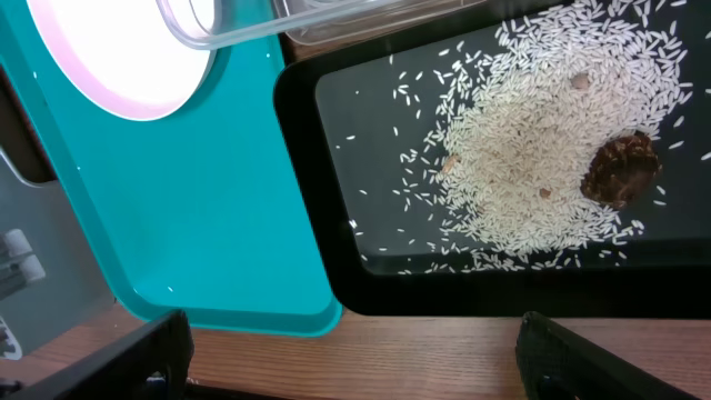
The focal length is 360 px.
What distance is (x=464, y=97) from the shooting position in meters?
0.23

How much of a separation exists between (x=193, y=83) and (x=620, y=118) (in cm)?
29.4

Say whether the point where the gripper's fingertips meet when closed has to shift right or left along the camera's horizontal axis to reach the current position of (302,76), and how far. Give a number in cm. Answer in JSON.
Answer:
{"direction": "left", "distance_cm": 3.3}

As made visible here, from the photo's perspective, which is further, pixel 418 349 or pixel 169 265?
pixel 169 265

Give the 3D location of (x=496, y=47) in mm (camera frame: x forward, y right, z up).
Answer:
(212, 85, 89)

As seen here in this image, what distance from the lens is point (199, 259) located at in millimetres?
375

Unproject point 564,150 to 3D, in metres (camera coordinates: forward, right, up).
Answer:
(0.218, 0.129, 0.029)

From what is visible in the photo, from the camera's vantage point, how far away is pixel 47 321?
15.49 inches

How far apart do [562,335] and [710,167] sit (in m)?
0.20

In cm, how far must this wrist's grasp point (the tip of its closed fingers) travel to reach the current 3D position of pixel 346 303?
19.1

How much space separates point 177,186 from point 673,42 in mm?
379

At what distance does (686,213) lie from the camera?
0.691 feet

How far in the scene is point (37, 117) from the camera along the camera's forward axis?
14.39 inches

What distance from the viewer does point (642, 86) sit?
0.19 m

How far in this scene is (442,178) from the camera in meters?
0.25

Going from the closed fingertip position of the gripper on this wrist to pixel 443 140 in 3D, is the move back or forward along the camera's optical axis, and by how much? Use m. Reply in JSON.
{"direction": "forward", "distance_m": 0.148}

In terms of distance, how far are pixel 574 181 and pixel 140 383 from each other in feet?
0.79

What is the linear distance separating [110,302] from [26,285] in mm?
97

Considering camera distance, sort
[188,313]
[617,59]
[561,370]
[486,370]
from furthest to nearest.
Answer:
[188,313], [486,370], [617,59], [561,370]

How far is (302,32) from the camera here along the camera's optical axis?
0.811 feet

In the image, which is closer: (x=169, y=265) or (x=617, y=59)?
(x=617, y=59)

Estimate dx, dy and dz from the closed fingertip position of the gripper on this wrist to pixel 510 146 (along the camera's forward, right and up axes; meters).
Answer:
(0.133, 0.100, 0.068)

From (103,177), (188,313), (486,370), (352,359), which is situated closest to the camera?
(486,370)

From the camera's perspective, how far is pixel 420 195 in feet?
0.87

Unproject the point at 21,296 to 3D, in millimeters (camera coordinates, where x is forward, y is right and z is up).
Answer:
(378, -350, -103)

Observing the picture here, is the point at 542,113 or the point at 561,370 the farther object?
the point at 542,113
